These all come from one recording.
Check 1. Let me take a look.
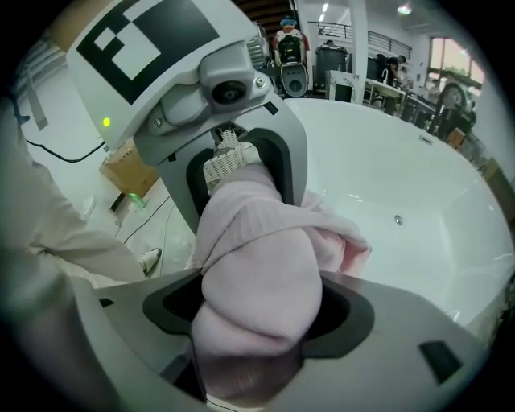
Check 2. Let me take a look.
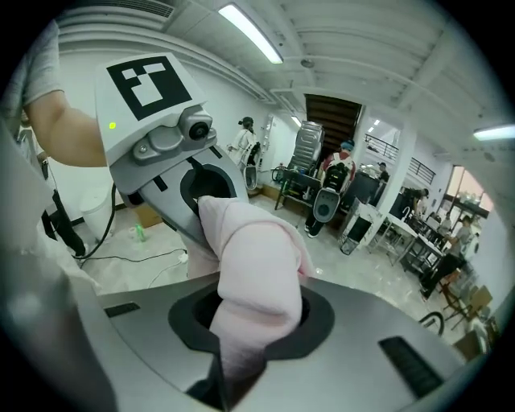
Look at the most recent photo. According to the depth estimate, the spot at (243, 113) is 2684 mm from the camera.
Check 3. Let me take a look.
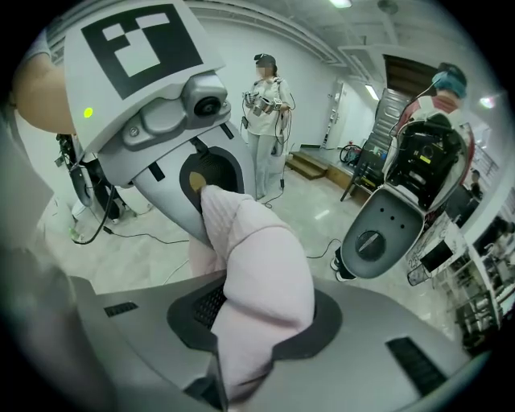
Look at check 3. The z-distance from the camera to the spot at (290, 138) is 2437 mm.
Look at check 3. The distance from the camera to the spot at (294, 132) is 2383 mm.
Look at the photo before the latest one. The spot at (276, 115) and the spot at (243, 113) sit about 1752 mm from each other.
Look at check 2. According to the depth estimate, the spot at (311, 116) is 2652 mm from the camera.
